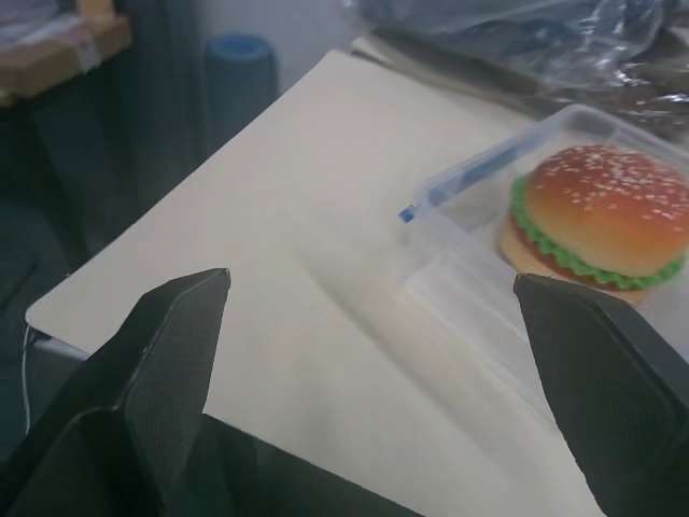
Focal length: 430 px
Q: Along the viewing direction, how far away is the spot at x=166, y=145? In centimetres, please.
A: Roughly 90.0 centimetres.
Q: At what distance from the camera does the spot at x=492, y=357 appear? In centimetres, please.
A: Roughly 24.5 centimetres.
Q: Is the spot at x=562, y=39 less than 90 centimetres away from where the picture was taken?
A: Yes.
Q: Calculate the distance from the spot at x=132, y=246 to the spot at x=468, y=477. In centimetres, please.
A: Roughly 23.9 centimetres.
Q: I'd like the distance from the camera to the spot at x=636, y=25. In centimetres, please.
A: Roughly 35.7 centimetres.
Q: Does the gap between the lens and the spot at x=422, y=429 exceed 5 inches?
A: Yes.
